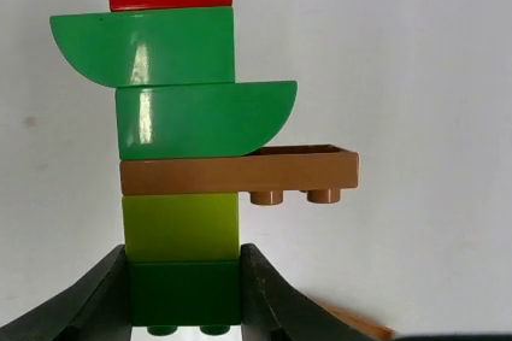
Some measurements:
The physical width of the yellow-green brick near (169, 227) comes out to two centimetres.
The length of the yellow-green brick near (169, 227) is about three centimetres.
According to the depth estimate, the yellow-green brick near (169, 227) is thirteen centimetres from the camera.
